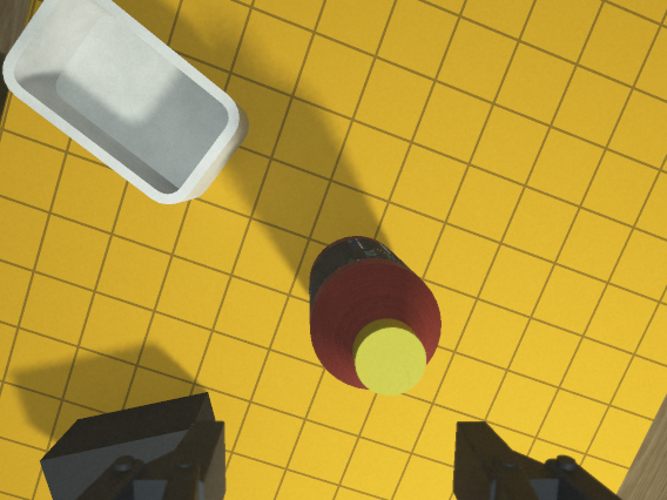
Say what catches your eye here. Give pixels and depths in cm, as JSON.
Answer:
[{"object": "block", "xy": [116, 439], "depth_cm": 32.1}, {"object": "bottle", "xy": [371, 317], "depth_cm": 22.8}, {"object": "bin", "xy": [123, 94], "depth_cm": 33.1}]

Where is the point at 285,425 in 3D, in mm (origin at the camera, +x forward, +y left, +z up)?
(376, 36, -132)

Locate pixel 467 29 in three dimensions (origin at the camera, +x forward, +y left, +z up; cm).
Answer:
(33.9, -8.9, 14.5)

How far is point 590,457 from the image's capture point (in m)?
0.39

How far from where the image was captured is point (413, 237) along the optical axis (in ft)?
1.18

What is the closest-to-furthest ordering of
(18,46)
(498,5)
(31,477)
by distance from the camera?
(18,46) < (498,5) < (31,477)

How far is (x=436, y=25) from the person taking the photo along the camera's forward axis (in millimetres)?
337

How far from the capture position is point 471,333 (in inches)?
14.65

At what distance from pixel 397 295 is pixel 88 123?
0.23m

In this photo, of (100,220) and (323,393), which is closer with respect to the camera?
(100,220)

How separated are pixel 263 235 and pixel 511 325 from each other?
7.57 inches

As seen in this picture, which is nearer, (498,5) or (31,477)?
(498,5)

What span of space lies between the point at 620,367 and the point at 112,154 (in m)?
0.39

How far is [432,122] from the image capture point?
0.35 metres

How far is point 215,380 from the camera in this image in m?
0.37

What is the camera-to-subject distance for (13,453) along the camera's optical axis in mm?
368

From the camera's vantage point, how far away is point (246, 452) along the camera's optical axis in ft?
1.24

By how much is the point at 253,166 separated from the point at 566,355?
26.8 centimetres
